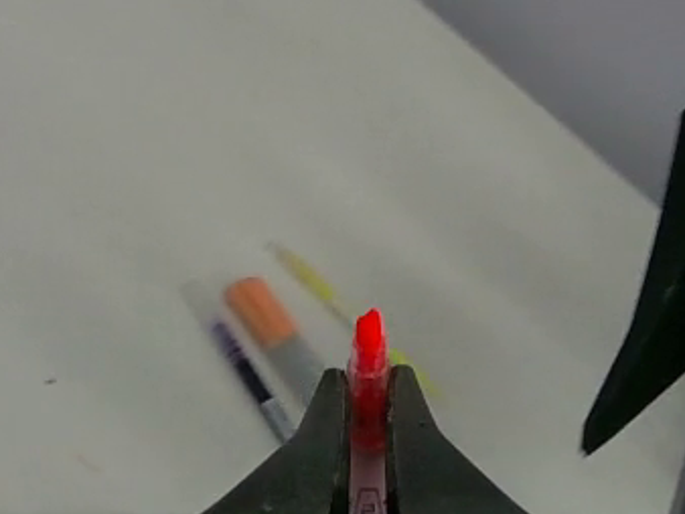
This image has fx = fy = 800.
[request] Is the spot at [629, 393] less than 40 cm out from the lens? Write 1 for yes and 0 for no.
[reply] 1
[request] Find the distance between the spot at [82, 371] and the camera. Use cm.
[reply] 40.7
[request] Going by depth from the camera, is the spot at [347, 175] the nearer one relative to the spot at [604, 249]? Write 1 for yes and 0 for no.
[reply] 1
